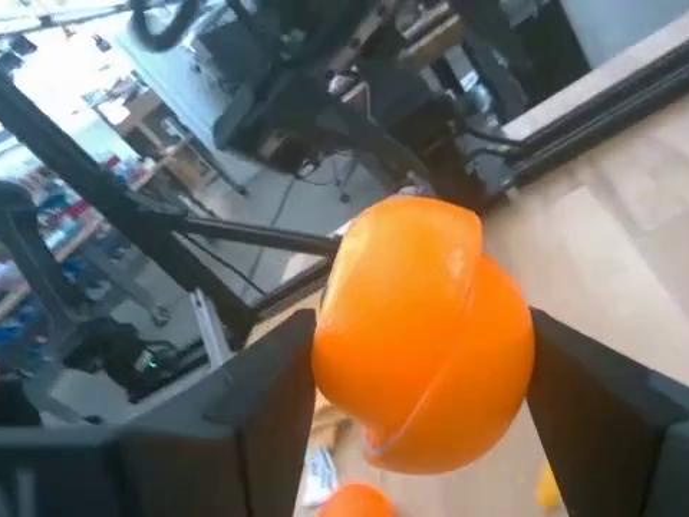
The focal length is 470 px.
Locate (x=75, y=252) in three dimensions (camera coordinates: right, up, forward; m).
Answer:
(-2.069, 0.051, 3.729)

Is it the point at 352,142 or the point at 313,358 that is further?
the point at 352,142

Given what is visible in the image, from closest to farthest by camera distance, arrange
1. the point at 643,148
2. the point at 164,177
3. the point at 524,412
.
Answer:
the point at 524,412 → the point at 643,148 → the point at 164,177

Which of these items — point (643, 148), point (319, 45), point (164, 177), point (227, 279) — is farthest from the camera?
point (164, 177)

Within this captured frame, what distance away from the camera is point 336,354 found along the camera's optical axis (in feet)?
0.290

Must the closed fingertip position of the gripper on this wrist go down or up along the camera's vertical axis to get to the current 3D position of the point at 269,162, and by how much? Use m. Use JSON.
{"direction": "up", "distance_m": 0.071}

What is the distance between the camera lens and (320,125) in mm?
242

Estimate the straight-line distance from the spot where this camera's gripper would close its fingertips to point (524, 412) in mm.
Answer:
241

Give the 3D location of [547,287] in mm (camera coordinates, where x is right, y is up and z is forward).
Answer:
(172, -25, 377)

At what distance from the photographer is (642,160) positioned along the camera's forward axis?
16.20 inches

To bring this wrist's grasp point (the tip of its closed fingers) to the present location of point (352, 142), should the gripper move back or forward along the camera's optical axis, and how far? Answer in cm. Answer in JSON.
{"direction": "forward", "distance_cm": 14.1}

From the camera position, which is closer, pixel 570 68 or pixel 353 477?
pixel 353 477

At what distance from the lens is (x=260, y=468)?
0.064 metres

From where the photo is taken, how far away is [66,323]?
2.423 feet

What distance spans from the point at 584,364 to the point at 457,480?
27.1 cm

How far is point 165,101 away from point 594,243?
17.741 ft

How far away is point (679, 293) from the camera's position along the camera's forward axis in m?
0.292

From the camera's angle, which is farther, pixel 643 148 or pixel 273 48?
pixel 643 148

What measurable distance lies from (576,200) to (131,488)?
0.470 metres

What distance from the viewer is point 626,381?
6.6 centimetres

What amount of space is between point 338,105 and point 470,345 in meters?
0.183

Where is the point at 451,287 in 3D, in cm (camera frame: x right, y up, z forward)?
(2.0, -0.6, 8.6)

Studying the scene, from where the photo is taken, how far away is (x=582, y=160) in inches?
18.67

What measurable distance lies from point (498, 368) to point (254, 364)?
0.044 meters

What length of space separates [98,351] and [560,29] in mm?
2143

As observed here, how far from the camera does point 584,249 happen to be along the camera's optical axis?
381 millimetres

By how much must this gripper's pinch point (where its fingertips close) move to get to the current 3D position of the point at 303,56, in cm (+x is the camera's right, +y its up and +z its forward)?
(-4.1, 12.6, 14.2)
